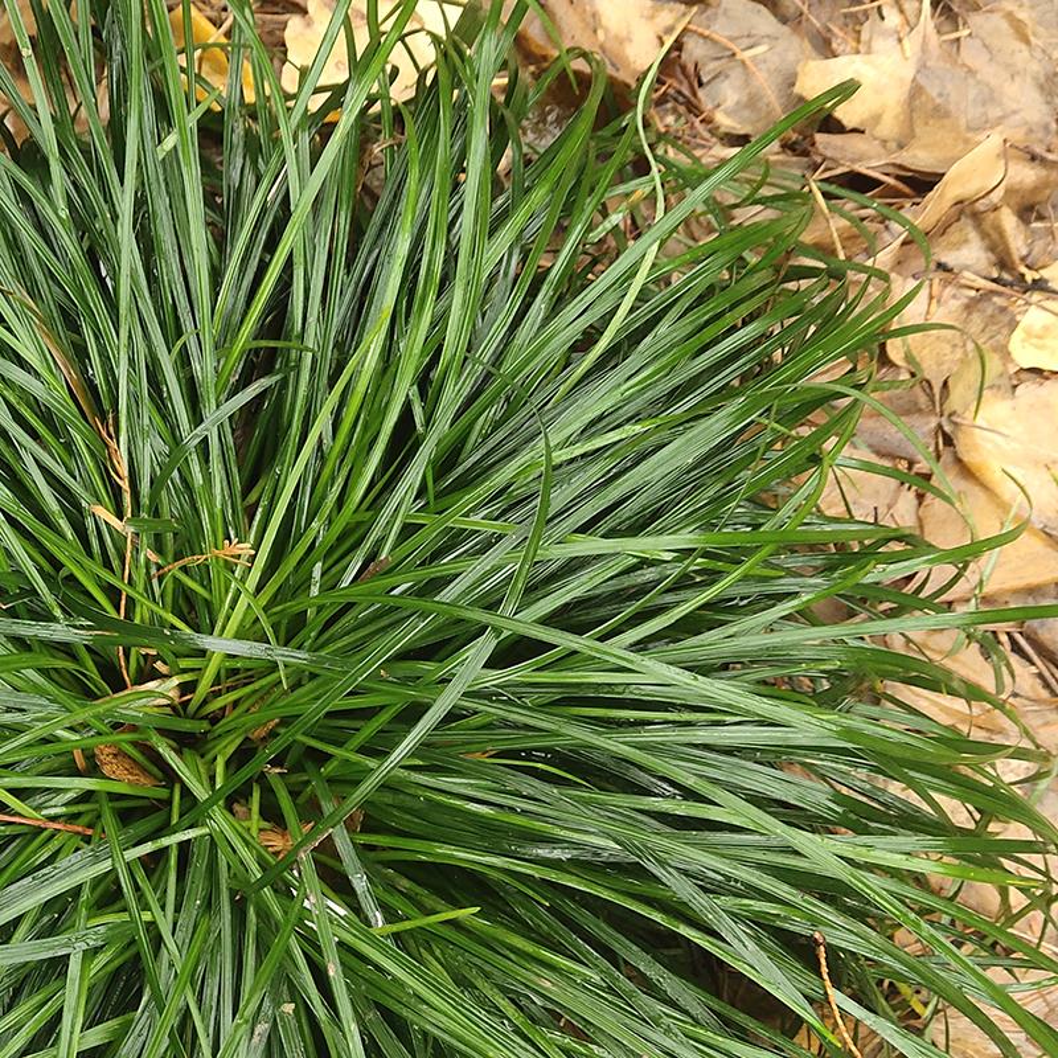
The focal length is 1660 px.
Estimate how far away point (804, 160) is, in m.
0.681
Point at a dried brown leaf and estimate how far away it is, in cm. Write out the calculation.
Location: (122, 766)
Endpoints: (95, 750), (159, 784)
Span in pixels = sqrt((159 - 95)^2 + (784 - 750)^2) = 72 px
True span ≈ 2.2 cm
Distance = focal length * true span / span in pixels = 1660 * 2.2 / 72 = 50.7 cm
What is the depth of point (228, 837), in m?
0.493
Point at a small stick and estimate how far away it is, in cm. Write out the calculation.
Location: (742, 61)
Endpoints: (691, 23), (783, 111)
Span in pixels = sqrt((783 - 691)^2 + (111 - 23)^2) = 127 px
True span ≈ 5.3 cm
Distance = focal length * true span / span in pixels = 1660 * 5.3 / 127 = 69.3 cm
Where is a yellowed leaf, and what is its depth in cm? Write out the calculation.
Location: (966, 183)
Endpoints: (918, 225), (1005, 144)
Span in pixels = sqrt((1005 - 918)^2 + (225 - 144)^2) = 119 px
True span ≈ 4.8 cm
Distance = focal length * true span / span in pixels = 1660 * 4.8 / 119 = 67.0 cm
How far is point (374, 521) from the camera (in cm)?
51.8
